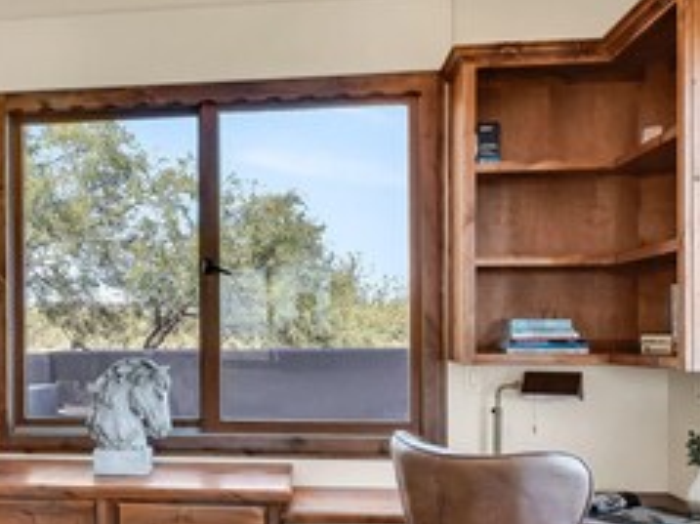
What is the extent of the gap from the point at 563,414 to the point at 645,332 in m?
0.41

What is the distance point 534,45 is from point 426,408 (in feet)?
4.45

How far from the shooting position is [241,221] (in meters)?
3.31

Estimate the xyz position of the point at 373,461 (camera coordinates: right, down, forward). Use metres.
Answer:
(0.07, 0.78, 3.22)

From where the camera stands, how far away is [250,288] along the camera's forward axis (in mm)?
3291

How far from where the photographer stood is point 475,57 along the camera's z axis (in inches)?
122

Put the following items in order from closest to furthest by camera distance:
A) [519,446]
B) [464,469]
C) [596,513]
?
[464,469]
[596,513]
[519,446]

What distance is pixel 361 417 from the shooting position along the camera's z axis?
330 centimetres

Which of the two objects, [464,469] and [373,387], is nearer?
[464,469]

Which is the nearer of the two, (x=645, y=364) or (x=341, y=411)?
(x=645, y=364)

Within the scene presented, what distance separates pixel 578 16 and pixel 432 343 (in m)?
1.33

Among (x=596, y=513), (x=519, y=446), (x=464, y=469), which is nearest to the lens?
(x=464, y=469)

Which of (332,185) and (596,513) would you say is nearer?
(596,513)

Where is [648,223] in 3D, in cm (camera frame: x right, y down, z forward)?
(102, -12, 324)

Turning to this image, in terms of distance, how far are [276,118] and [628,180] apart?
4.32ft

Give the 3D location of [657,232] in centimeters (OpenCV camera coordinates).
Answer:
(104, -8, 320)

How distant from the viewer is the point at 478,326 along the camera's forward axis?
10.6 feet

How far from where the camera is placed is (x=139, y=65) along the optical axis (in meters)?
3.24

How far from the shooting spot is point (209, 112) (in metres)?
3.30

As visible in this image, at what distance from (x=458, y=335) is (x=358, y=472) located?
0.67 m

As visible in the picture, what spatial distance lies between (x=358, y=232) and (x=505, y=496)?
138 centimetres

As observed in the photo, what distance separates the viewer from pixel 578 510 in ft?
7.49

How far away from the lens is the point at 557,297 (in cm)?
328
